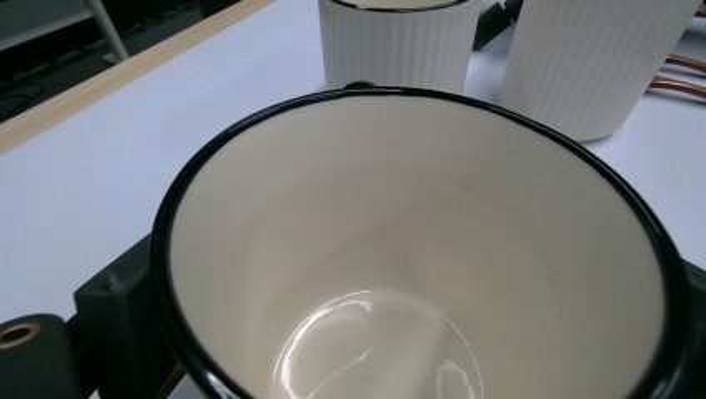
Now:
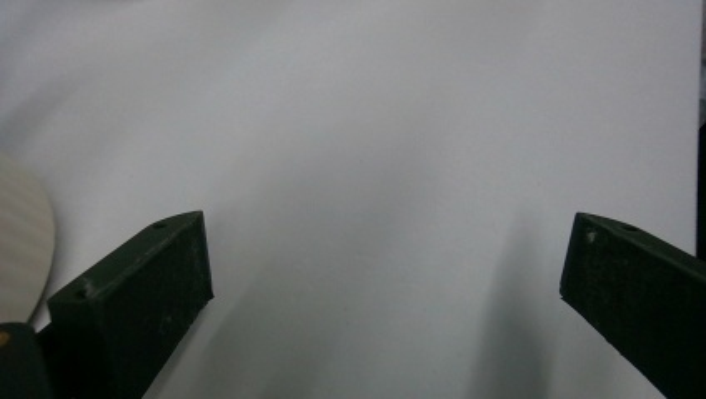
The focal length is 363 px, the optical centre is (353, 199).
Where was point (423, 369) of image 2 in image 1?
out of view
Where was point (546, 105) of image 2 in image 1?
out of view
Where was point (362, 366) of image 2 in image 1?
out of view
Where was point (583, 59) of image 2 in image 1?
out of view
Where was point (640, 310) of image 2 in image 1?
on the gripper
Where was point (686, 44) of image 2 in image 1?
out of view
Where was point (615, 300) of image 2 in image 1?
out of view
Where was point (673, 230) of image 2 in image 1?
out of view
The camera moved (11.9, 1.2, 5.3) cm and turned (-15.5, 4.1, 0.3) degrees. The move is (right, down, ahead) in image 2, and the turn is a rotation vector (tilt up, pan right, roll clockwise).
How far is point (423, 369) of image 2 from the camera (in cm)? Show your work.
Same point in image 1: out of view, so can't triangulate
Depth by eye ≈ 9.8 cm
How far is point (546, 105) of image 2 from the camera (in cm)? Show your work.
Same point in image 1: out of view, so can't triangulate
Depth by eye ≈ 14.3 cm
